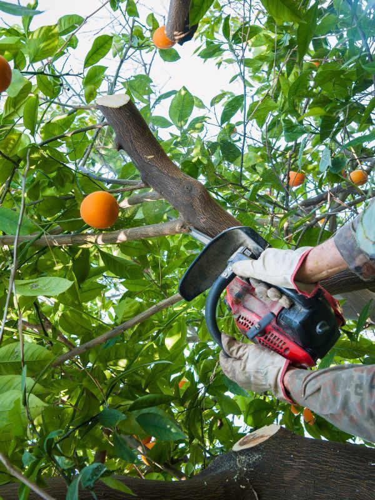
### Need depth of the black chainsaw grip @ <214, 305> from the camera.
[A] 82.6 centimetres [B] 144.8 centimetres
B

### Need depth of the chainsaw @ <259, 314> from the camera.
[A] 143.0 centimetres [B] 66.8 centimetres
A

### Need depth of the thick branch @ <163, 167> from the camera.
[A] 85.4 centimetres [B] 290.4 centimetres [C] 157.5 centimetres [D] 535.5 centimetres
C

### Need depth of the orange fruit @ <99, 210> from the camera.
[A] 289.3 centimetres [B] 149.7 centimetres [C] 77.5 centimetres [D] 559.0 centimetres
B

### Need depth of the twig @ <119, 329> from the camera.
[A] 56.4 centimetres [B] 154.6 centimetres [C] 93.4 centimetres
B

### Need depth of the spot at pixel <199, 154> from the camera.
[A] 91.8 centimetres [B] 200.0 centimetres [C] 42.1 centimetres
B

